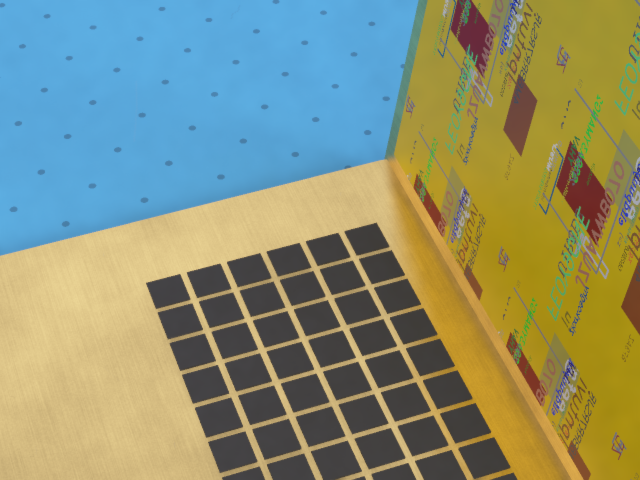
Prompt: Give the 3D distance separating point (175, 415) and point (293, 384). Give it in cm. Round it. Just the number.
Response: 5

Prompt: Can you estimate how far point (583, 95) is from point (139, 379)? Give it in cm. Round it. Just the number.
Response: 23

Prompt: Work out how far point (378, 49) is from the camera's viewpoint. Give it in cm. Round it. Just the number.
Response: 86

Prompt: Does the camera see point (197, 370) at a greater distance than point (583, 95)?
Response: yes

